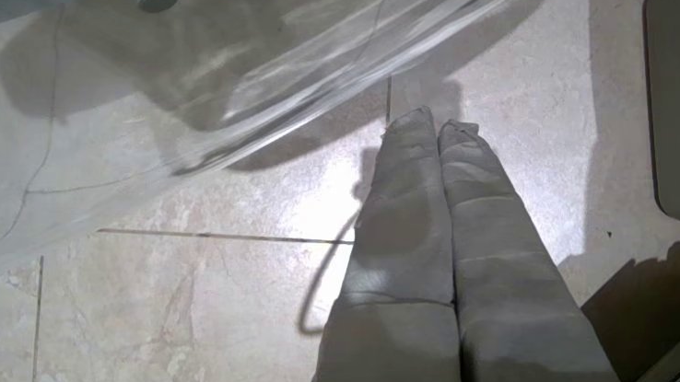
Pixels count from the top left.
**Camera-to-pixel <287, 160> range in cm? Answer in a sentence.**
It's 61.0 cm away.

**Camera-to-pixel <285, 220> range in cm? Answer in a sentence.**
It's 61.2 cm away.

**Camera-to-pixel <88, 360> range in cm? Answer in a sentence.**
It's 62.7 cm away.

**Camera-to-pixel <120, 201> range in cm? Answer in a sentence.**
It's 62.2 cm away.

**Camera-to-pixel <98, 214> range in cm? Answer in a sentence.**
It's 62.4 cm away.

